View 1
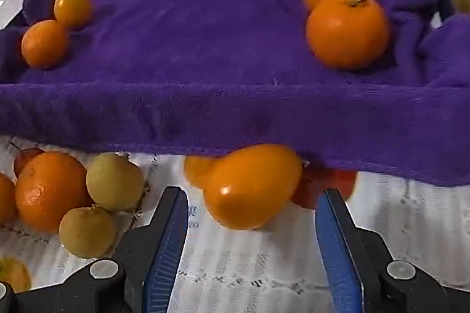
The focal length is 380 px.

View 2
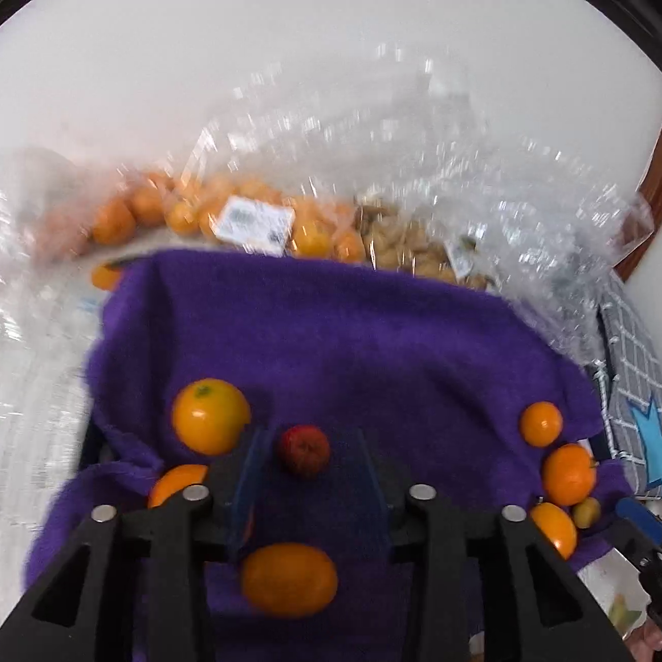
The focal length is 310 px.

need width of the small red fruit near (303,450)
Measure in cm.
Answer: approximately 2.2 cm
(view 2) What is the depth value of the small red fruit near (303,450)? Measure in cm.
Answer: approximately 13.1 cm
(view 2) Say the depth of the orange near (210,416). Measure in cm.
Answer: approximately 12.0 cm
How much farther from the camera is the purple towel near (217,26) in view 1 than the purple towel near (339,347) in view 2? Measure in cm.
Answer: 5.6 cm
